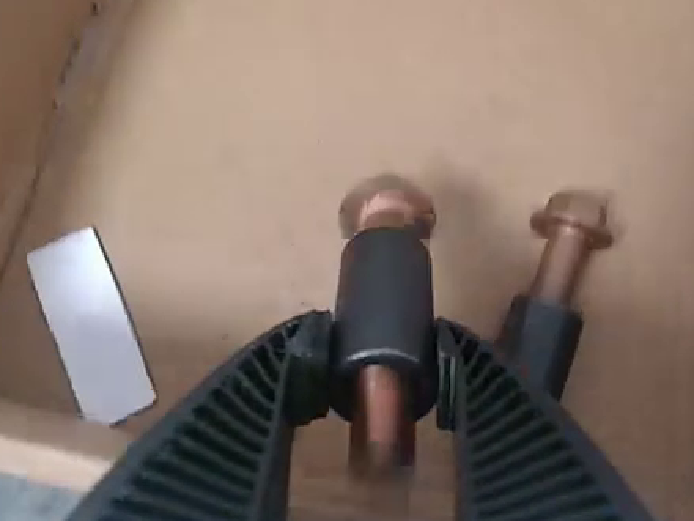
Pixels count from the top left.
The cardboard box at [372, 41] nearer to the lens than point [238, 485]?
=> No.
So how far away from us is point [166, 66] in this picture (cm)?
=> 20.8 centimeters.
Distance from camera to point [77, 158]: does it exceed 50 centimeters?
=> No.
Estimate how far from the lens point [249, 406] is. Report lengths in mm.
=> 107 millimeters.
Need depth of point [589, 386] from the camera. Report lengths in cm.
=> 17.1 centimeters.
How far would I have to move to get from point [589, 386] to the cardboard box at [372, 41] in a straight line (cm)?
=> 11.5 centimeters.
